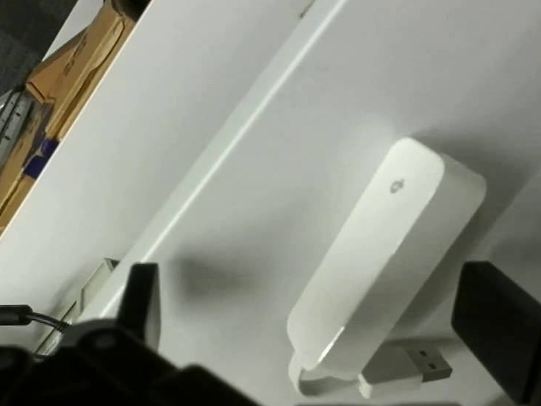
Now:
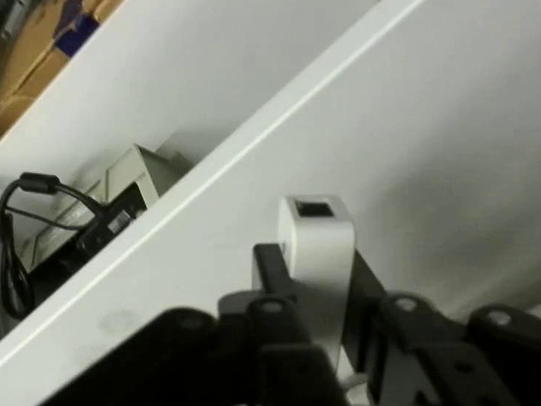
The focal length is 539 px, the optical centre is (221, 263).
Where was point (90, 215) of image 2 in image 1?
[68, 339]
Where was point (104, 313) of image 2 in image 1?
out of view
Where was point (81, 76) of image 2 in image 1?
[45, 200]
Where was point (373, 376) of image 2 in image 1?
on the gripper
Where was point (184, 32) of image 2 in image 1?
[141, 141]
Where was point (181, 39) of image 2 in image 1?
[138, 148]
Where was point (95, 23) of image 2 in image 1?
[60, 146]
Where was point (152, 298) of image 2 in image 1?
out of view
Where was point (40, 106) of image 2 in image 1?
[8, 235]
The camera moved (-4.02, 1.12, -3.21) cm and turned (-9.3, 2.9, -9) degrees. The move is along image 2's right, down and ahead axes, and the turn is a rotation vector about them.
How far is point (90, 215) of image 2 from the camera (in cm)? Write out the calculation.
Same point in image 1: (68, 339)
Lens distortion: small
Corrected for the turn = (68, 339) rotated by (9.3, -2.9, 9) degrees = (36, 225)
Disparity in x = 36 - 90 = -54 px
Pixels from centre = 36 - 221 = -185 px
Depth = (focal length * move right - pixels from centre * move ahead) / disparity = (539 * (-4.02) - (-185) * (-3.21)) / (-54) = (-2166.78 - 593.85) / (-54) = -2760.63 / (-54) = 51.1 cm
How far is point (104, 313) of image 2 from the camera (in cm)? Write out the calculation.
Same point in image 1: out of view, so can't triangulate
Estimated depth ~ 24.7 cm
